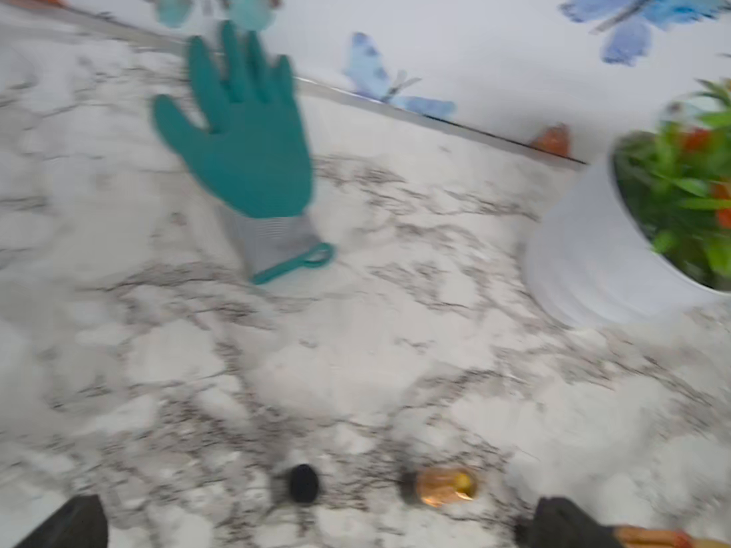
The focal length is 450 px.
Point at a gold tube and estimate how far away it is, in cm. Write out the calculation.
Location: (444, 487)
Opposite edges: (414, 487), (478, 487)
Apparent size = 478 − 414 = 64 px
True size ≈ 3.7 cm
Depth = focal length × true size ÷ apparent size = 450 × 3.7 ÷ 64 = 26.0 cm
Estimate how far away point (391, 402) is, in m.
0.312
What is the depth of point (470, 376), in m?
0.338
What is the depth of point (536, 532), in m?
0.090
